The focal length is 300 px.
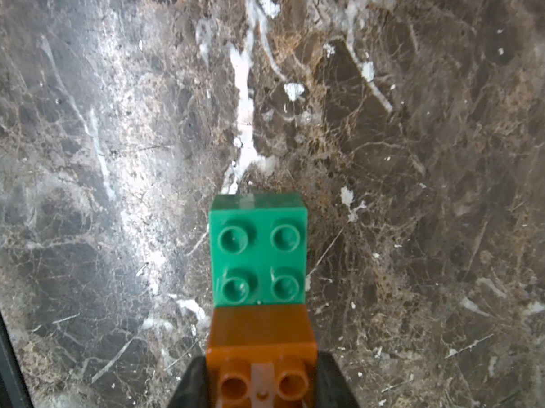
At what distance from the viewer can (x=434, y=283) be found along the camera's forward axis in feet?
0.644

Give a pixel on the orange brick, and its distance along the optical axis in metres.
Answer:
[260, 335], 0.090 metres

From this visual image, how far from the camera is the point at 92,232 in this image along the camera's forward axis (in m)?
0.173

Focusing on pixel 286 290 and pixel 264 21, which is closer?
pixel 286 290

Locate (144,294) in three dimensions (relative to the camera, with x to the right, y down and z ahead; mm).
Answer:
(-80, 53, 186)

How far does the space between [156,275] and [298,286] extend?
116 millimetres

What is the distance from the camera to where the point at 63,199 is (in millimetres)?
167

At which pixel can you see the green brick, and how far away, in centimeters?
(258, 249), 9.9 centimeters

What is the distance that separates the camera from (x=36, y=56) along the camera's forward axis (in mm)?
147

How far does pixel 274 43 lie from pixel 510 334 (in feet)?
0.757

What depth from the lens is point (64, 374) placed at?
0.198 meters

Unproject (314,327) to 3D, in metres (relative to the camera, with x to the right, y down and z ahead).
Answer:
(0.027, 0.075, 0.199)

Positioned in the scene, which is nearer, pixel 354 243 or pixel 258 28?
pixel 258 28

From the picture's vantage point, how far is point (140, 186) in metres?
0.168

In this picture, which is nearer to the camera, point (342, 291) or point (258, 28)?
point (258, 28)

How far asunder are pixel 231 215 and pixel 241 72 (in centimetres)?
9.0

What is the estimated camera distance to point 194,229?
17.6cm

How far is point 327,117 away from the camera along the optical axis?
0.165 meters
